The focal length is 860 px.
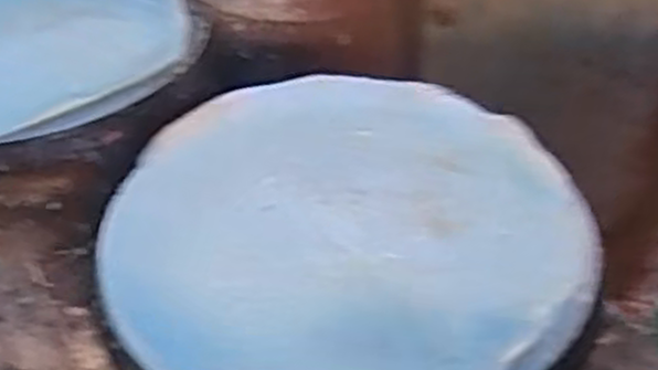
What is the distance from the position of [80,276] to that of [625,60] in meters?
0.850

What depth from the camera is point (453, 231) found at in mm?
674

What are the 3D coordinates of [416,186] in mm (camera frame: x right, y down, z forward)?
(72, 1, 708)

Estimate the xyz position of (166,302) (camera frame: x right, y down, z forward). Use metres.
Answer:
(-0.118, 0.085, 0.623)

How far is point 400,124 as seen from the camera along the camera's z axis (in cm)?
76.7

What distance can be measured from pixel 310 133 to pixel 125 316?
0.237m

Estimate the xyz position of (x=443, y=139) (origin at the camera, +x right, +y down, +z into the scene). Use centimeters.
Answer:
(9.8, -3.9, 74.6)

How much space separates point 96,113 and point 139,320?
0.275 metres

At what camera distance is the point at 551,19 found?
132.5 centimetres

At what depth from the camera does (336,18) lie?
43.60 inches

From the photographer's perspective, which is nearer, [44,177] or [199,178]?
[199,178]

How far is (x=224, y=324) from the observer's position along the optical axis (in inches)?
23.85

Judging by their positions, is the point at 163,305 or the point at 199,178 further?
the point at 199,178

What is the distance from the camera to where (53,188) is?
82.8cm

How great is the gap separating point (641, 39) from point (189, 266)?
869 millimetres

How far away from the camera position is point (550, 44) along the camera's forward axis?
1.346 m

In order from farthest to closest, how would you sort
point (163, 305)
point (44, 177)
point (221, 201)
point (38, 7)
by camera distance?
point (38, 7) > point (44, 177) > point (221, 201) > point (163, 305)

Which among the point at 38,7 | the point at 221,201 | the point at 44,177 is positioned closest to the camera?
the point at 221,201

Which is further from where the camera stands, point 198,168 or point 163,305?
point 198,168

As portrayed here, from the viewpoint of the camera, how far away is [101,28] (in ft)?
3.151

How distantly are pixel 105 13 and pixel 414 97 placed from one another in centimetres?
41.0

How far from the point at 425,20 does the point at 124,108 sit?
2.392 ft

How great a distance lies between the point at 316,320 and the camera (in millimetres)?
612
